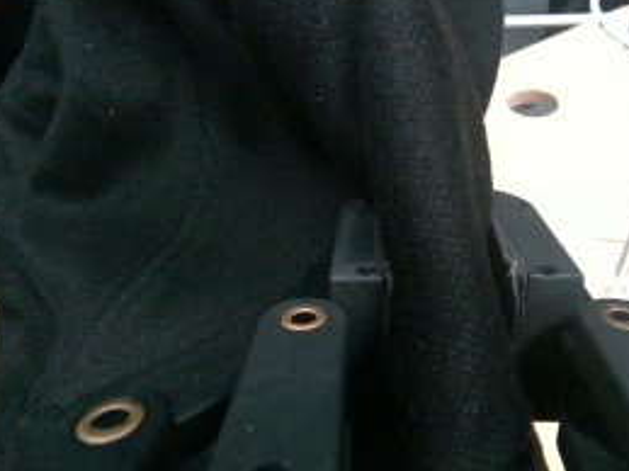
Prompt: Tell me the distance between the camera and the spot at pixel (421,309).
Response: It's roughly 74 millimeters from the lens.

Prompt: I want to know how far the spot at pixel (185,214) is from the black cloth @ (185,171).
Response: I get 14 millimeters.

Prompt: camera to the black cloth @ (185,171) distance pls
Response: Maybe 163 millimeters.

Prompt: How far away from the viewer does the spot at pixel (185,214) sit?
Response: Close to 159 millimeters.

